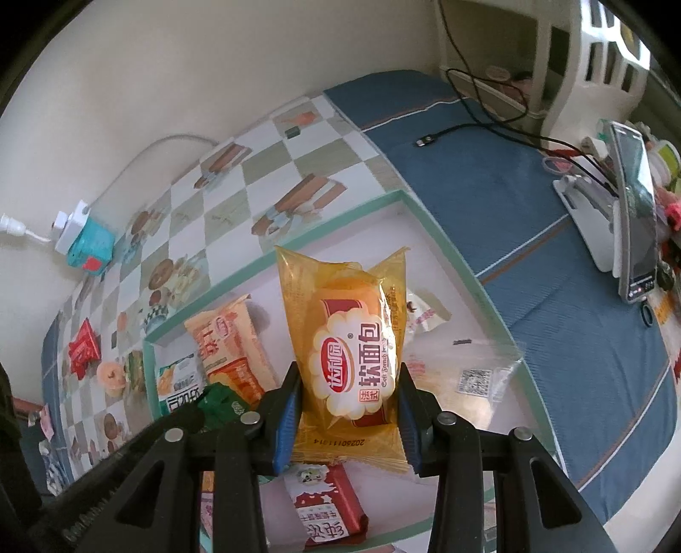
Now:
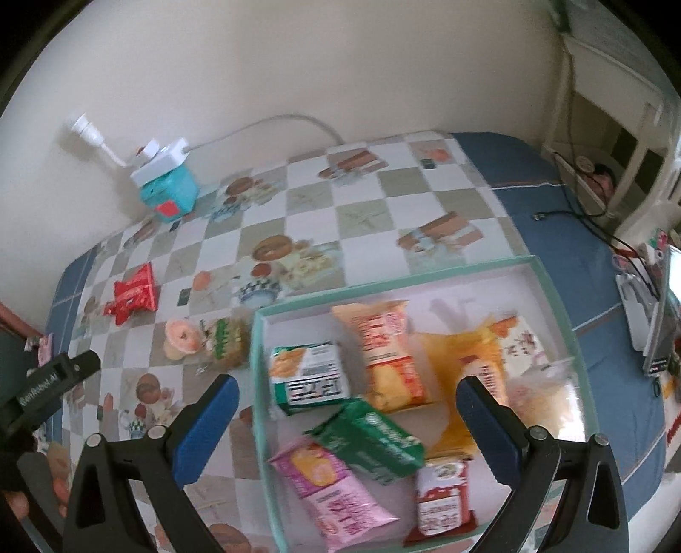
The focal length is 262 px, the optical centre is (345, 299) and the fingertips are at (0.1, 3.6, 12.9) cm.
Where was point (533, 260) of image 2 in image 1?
[404, 195]
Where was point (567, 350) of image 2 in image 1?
[476, 301]
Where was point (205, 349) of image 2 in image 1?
[126, 382]
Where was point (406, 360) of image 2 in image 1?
[237, 363]
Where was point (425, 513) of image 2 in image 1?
[305, 519]
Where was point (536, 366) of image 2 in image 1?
[424, 334]
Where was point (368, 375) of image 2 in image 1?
[208, 384]
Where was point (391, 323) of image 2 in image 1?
[219, 327]
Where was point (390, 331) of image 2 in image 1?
[218, 337]
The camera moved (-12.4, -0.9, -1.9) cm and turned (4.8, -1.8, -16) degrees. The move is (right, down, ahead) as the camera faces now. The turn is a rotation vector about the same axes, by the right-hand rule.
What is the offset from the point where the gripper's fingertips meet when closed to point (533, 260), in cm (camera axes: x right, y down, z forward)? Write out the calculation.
In image 1: (404, 195)
Lens distortion: too large to triangulate
Depth by eye ≈ 21.5 cm
Right of the camera ≈ 19.3 cm
Down from the camera ≈ -4.0 cm
Offset = (right, down, depth) - fingertips = (19.3, -4.0, 21.5) - (0.1, 3.6, 12.9) = (19.2, -7.6, 8.6) cm
Would the fingertips close on that exact spot? no
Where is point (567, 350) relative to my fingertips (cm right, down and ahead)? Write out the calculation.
In image 1: (476, 301)
Lens distortion: too large to triangulate
Depth by eye ≈ 17.9 cm
Right of the camera ≈ 21.2 cm
Down from the camera ≈ 4.8 cm
Offset = (right, down, depth) - fingertips = (21.2, 4.8, 17.9) - (0.1, 3.6, 12.9) = (21.1, 1.2, 5.0) cm
Would the fingertips close on that exact spot? no
